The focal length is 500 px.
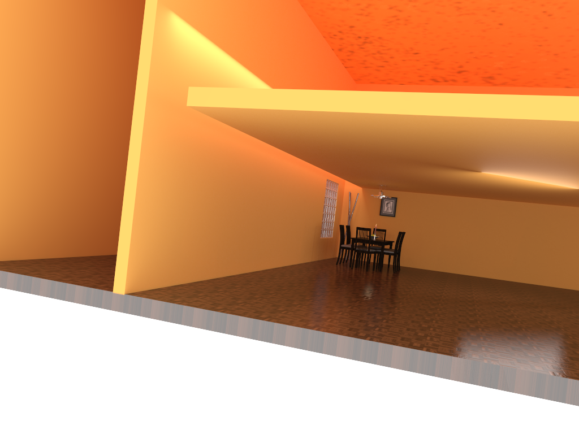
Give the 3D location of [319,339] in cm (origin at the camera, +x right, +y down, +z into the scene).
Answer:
(23, 96, 390)

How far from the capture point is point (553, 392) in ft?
11.0

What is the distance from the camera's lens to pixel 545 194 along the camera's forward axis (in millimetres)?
8458

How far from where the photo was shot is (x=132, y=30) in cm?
725

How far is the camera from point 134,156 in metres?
4.51

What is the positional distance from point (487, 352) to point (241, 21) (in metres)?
4.59

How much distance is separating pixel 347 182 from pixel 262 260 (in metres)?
5.06

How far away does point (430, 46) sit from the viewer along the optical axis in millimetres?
9039

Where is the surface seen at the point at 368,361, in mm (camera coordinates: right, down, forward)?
(593, 1085, 3767)

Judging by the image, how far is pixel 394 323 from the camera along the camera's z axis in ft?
14.9

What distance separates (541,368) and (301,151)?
3.89 m

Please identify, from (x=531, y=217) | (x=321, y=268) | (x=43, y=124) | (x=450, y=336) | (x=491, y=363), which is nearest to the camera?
(x=491, y=363)

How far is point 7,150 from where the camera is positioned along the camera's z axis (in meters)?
5.52

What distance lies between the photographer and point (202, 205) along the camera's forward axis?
5.65 m

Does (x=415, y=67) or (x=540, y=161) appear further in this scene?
(x=415, y=67)

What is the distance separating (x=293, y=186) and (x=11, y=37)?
4607 millimetres

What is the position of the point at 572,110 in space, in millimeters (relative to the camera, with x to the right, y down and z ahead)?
(1906, -718, 3376)

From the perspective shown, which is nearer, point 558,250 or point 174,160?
point 174,160

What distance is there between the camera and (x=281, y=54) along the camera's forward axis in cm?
738

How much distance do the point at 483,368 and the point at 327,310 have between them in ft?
5.44

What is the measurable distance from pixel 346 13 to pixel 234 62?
2944 mm

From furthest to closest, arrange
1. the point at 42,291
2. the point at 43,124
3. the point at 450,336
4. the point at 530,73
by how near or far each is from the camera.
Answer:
the point at 530,73 → the point at 43,124 → the point at 42,291 → the point at 450,336
